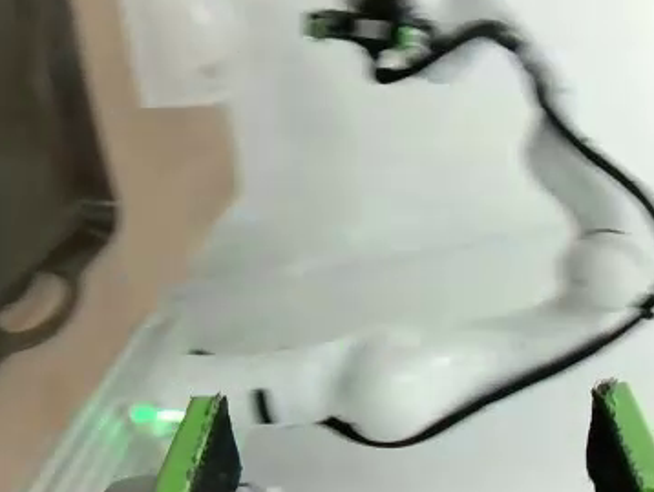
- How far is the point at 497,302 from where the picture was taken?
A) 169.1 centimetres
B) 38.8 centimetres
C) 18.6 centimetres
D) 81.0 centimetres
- A
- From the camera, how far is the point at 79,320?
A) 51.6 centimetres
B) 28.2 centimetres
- A
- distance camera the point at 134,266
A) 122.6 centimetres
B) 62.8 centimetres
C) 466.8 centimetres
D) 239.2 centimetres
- B
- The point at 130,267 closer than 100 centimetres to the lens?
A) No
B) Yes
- B
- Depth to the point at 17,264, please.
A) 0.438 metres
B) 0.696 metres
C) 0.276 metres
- A
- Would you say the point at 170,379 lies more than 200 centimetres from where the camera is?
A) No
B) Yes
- A
